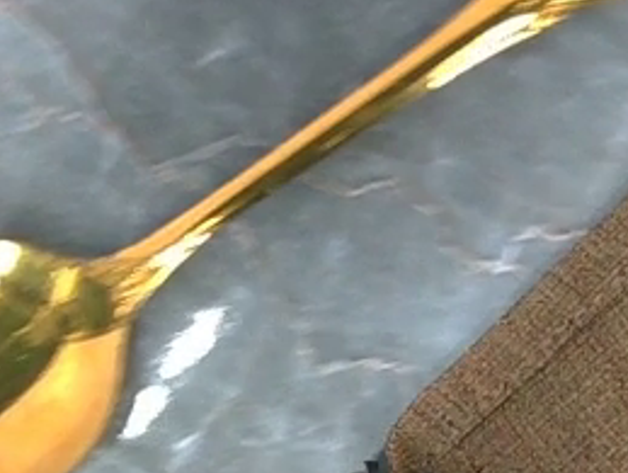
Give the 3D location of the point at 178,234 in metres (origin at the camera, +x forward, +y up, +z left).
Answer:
(0.148, 0.000, 0.020)

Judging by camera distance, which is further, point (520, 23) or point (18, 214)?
point (18, 214)

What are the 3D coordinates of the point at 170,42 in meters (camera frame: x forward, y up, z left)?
(0.150, 0.029, 0.021)

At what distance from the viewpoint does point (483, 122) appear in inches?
5.54

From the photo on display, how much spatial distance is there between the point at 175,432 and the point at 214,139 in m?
0.048

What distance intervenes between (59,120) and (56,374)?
0.132 ft

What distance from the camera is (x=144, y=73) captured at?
0.151 meters

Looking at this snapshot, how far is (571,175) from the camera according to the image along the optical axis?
138 millimetres

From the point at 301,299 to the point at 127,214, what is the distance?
0.031 meters

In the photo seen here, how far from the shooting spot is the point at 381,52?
143mm

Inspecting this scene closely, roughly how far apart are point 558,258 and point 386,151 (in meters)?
0.030

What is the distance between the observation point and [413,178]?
144 mm

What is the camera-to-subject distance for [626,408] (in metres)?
0.138

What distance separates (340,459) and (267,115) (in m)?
0.055

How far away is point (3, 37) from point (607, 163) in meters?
0.094

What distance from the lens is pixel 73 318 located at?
0.474 ft

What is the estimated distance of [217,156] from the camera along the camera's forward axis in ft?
0.493

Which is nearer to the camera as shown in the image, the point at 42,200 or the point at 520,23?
the point at 520,23

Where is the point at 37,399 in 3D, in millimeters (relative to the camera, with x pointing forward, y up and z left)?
(142, -24, 40)

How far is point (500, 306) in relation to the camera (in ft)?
0.467
